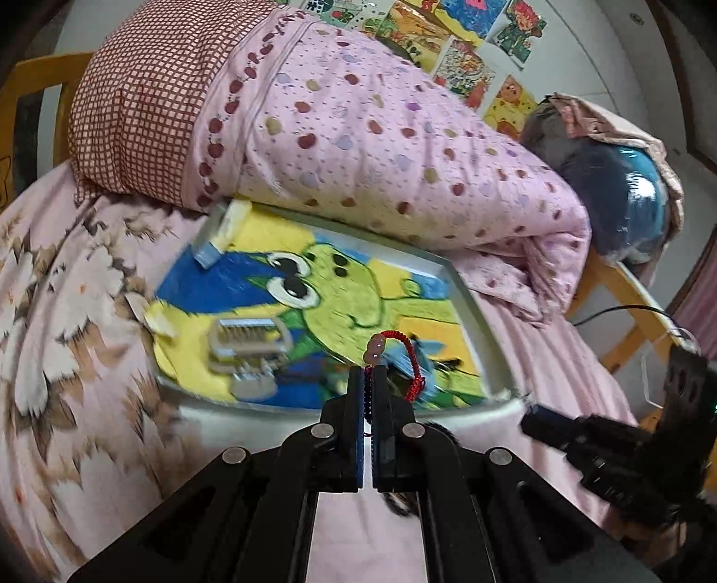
**Question:** Need to know how much deeper the point at (550,112) is than the point at (393,370). A rough figure will do.
**Answer:** 12 inches

**Question:** which of the point at (154,242) and the point at (440,256) does the camera see from farther away
**Answer:** the point at (440,256)

**Question:** Which is nearer in depth, the point at (381,484) or the point at (311,332)?
**Answer:** the point at (381,484)

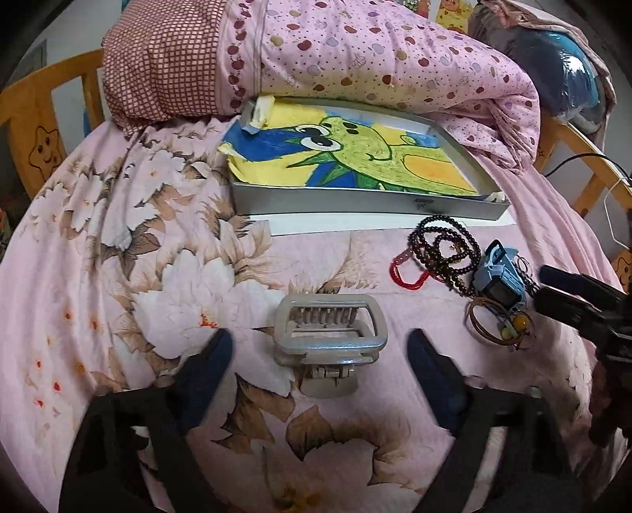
**Question:** which of the point at (252,464) and the point at (183,151) does the camera see from farther away
**Answer:** the point at (183,151)

**Question:** Which is nearer in depth, the point at (206,189) or the point at (352,401)?
**Answer:** the point at (352,401)

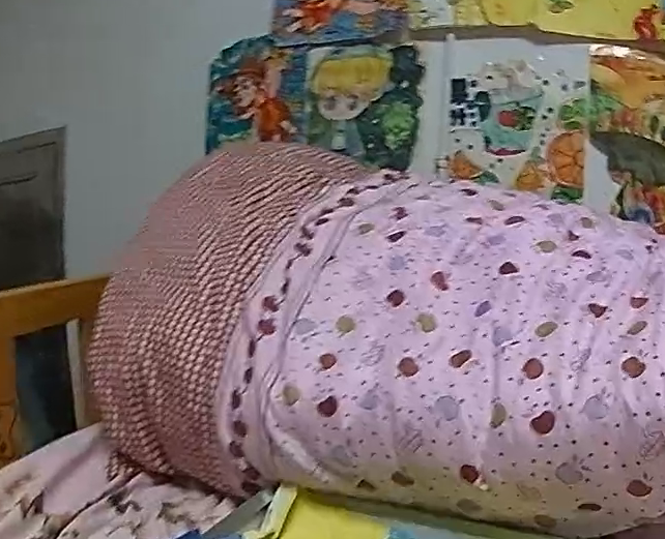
**Question:** which of the point at (97,38) and the point at (401,71) does the camera see from farther away
**Answer:** the point at (97,38)

**Question:** Which is nearer in depth, the point at (37,65) or the point at (194,377)?
**Answer:** the point at (194,377)

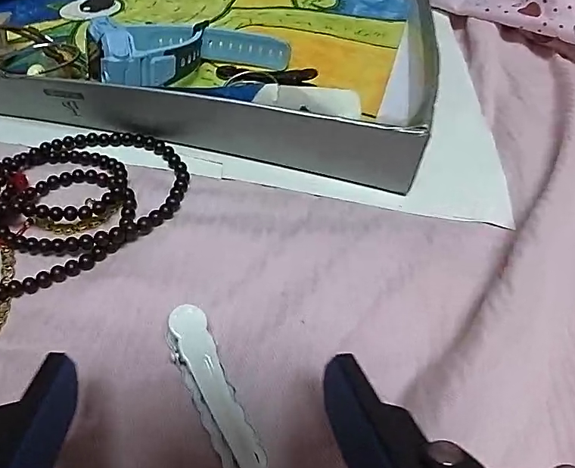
**Question:** which of the point at (529,333) and the point at (459,138) does the camera see from farther away
**Answer:** the point at (459,138)

**Question:** Which is nearer in depth, the point at (51,254) or the point at (124,152)?
**Answer:** the point at (51,254)

